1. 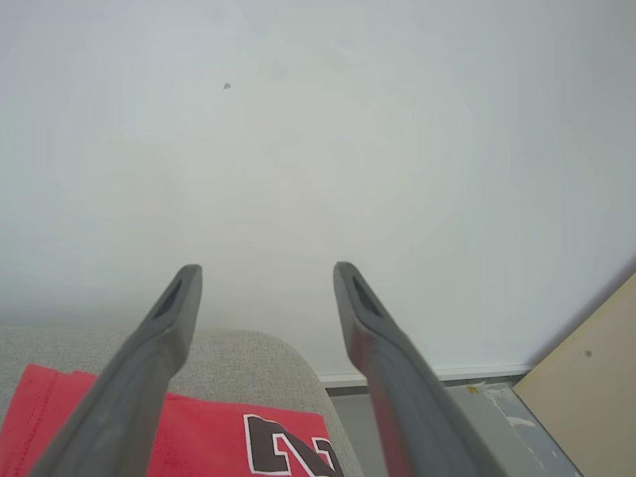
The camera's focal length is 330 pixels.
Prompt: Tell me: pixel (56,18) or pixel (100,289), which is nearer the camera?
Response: pixel (56,18)

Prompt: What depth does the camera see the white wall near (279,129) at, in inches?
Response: 13.3

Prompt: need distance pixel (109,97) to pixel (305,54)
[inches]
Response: 7.0

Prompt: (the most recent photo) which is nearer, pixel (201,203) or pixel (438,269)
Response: pixel (201,203)

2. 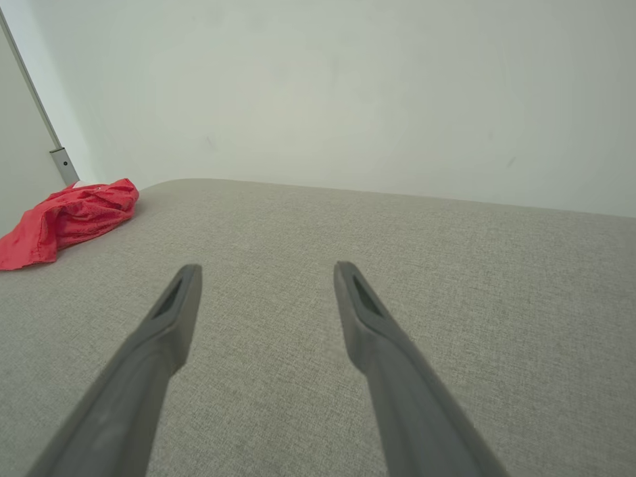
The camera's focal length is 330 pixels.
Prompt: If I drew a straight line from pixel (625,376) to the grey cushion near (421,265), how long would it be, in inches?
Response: 5.2

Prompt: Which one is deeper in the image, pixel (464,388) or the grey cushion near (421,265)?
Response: grey cushion near (421,265)

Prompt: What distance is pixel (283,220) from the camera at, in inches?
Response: 14.6

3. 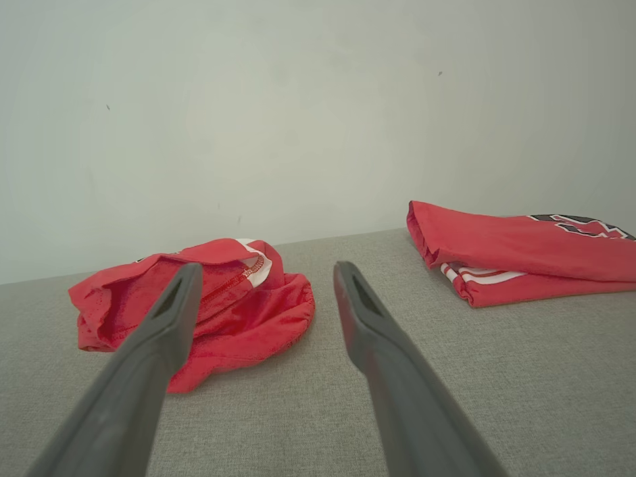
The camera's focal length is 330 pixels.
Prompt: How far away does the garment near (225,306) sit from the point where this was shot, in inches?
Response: 10.0

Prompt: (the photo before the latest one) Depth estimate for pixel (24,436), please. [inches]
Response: 7.1

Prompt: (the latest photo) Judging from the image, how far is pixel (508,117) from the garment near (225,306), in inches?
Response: 23.1

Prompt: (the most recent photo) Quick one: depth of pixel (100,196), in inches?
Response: 24.3

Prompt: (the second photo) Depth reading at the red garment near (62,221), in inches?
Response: 14.8

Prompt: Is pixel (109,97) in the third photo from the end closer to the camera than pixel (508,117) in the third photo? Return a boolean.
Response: true

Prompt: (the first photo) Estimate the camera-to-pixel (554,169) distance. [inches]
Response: 18.5

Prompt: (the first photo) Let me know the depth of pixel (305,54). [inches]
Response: 12.4

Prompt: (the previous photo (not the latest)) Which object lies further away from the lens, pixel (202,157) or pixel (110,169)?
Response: pixel (110,169)

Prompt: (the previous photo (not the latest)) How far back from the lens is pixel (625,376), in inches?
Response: 6.9

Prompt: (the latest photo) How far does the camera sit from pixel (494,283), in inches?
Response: 12.1

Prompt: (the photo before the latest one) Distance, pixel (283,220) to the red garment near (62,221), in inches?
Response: 10.7

